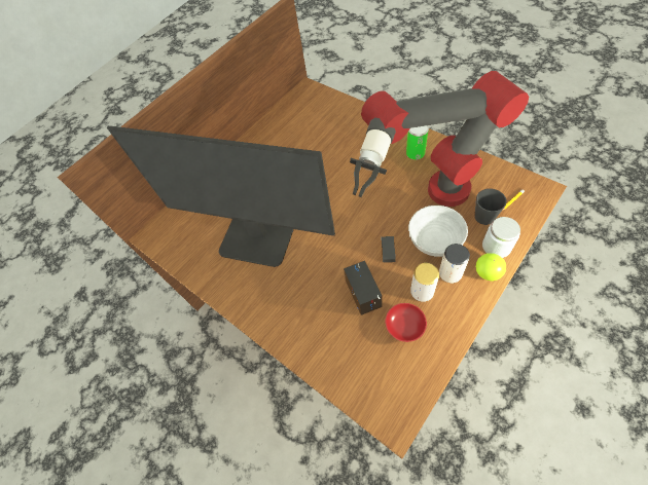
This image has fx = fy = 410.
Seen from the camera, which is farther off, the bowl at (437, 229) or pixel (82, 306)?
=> pixel (82, 306)
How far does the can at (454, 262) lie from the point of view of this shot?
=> 1.08 m
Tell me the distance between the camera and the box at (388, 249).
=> 1.24 m
